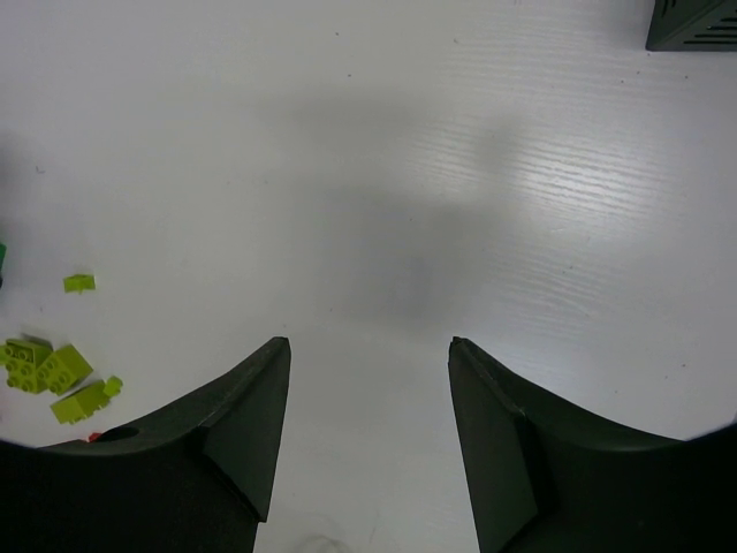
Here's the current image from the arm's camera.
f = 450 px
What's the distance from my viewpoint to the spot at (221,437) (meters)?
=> 0.081 m.
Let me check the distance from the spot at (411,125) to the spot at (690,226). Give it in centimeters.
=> 18.1 cm.
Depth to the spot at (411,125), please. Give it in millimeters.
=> 293 mm.
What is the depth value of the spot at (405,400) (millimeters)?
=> 342 mm.
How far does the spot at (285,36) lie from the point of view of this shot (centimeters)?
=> 29.8 cm.
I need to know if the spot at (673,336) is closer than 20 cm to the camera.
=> No.
